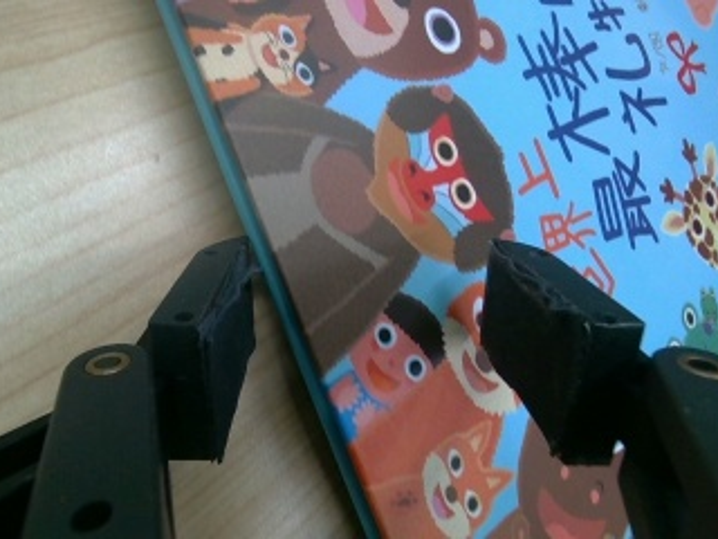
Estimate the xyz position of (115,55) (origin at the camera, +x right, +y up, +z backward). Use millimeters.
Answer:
(-53, 47, -102)

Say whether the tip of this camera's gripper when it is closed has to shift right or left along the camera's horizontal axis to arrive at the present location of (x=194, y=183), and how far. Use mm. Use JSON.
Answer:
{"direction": "left", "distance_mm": 38}

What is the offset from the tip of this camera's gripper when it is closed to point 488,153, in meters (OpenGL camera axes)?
(0.031, 0.031, -0.013)

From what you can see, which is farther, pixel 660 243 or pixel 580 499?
pixel 660 243

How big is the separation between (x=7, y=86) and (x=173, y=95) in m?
0.03

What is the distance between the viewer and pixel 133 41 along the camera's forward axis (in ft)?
0.34

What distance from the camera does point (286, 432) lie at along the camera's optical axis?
4.25 inches

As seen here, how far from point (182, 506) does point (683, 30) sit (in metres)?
0.23

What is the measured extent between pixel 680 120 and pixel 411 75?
122 mm

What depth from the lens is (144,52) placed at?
0.344 feet

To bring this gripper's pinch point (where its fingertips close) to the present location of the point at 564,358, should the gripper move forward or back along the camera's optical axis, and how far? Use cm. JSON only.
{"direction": "back", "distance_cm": 3.7}

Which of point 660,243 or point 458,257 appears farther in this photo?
point 660,243

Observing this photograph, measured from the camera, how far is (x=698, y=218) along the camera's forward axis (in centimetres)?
17.8

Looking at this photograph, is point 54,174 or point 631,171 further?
point 631,171

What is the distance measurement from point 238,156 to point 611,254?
0.372 feet

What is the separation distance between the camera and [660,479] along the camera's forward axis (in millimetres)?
65

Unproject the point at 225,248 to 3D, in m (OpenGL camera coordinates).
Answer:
(-0.025, 0.004, -0.089)

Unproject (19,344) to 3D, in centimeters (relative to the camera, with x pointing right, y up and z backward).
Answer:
(-6.3, -1.4, -8.5)

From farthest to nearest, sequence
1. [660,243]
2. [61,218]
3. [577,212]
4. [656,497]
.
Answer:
[660,243]
[577,212]
[61,218]
[656,497]

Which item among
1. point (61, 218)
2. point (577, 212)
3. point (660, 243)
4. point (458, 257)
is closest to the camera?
point (61, 218)

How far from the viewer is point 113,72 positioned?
10.1cm

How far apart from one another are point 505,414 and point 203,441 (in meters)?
0.07

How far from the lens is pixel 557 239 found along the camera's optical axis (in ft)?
0.44

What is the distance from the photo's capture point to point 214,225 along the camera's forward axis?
4.06 inches

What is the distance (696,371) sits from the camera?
0.07 m

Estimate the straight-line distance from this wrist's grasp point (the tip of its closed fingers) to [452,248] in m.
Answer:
0.02

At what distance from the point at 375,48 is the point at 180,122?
4.7 cm
